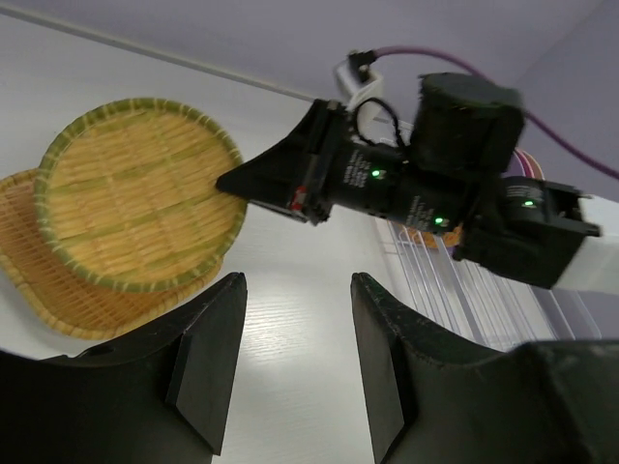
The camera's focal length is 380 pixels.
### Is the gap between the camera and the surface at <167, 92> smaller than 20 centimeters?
No.

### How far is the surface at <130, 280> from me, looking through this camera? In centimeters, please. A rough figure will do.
31 centimeters.

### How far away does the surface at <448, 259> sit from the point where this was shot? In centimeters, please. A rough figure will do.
70 centimeters.

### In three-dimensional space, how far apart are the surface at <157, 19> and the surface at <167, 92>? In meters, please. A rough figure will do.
0.13 meters.

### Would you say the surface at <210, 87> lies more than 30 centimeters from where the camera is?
Yes.

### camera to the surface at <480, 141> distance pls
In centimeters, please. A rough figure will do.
25 centimeters.

